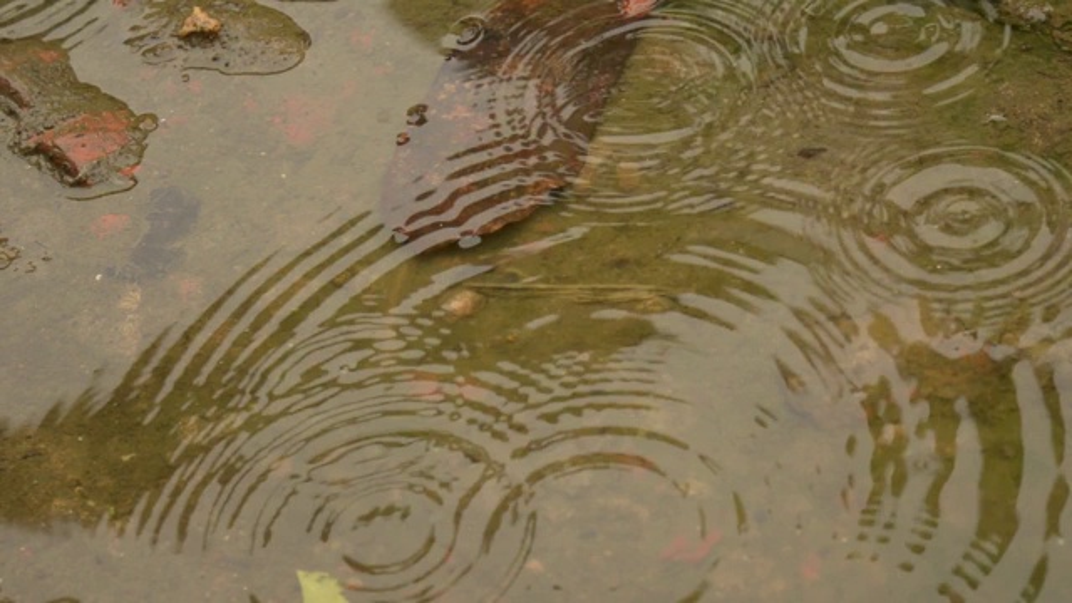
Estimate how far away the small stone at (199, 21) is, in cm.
399.6
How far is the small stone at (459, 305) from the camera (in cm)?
329.8
